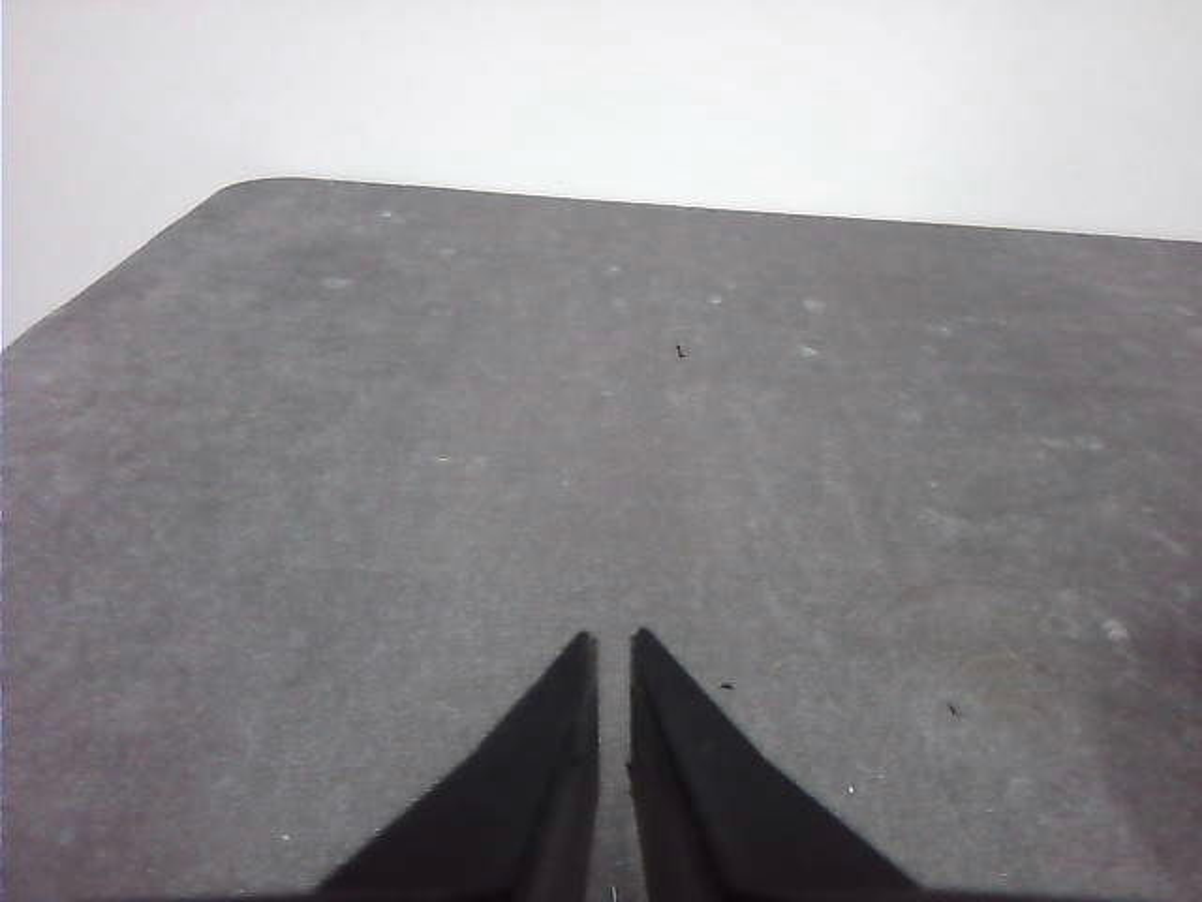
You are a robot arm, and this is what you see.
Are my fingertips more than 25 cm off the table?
No.
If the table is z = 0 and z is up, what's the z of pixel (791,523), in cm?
Its height is 0.0 cm.
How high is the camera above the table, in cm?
It's 21.1 cm up.
